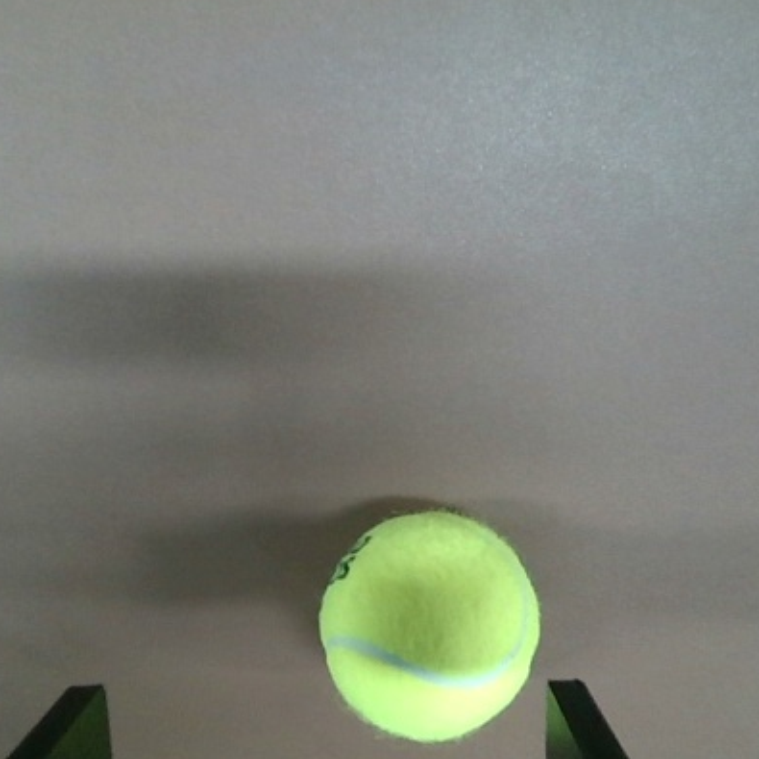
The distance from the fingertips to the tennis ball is 51 millimetres.
